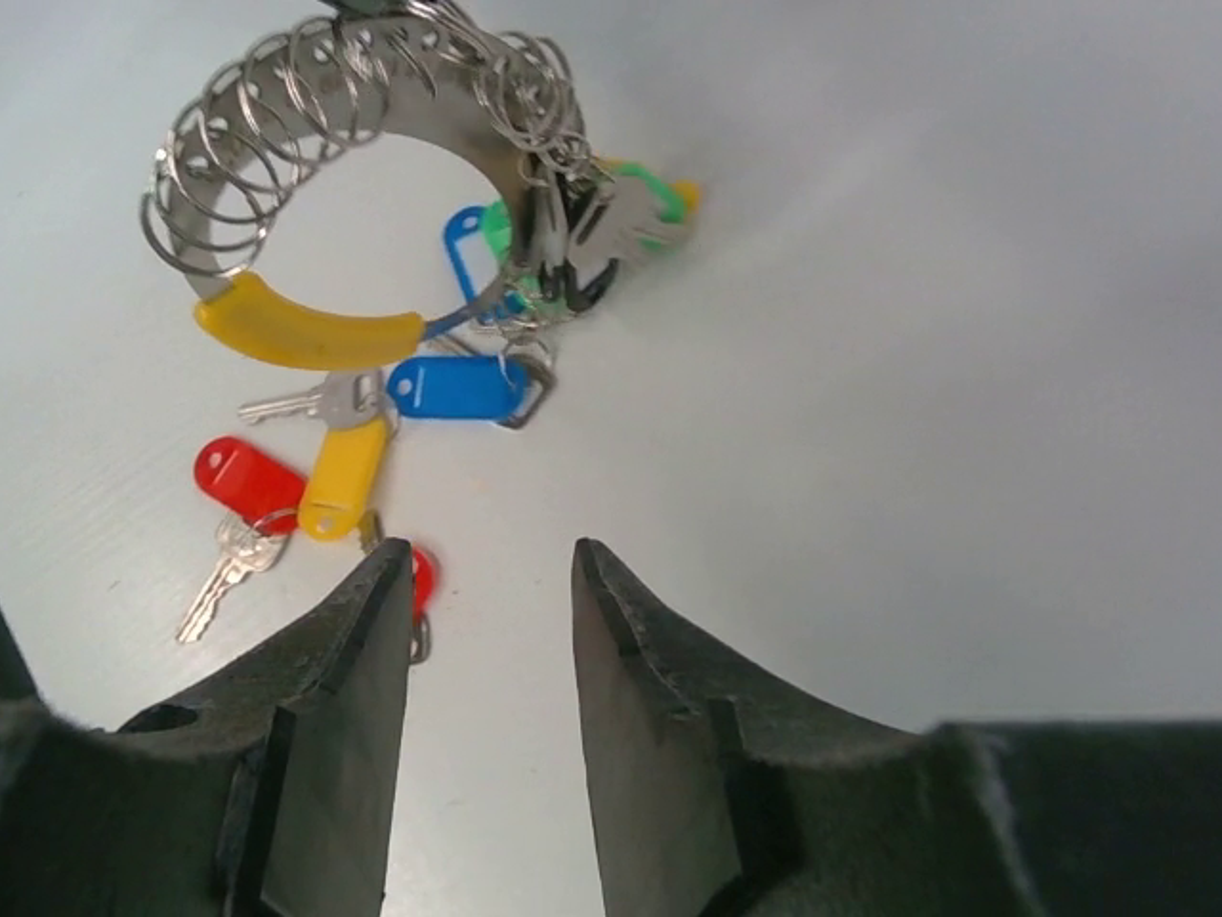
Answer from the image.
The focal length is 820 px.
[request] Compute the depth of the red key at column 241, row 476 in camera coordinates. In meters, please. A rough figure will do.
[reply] 0.28
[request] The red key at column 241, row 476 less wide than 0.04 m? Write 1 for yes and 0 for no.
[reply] 1
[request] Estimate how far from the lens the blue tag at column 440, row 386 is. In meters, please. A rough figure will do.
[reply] 0.27
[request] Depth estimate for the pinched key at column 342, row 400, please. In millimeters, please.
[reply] 284
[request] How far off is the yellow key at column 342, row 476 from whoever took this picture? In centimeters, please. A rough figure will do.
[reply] 27
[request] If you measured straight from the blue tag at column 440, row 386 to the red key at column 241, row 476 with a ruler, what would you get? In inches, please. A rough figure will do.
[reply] 3
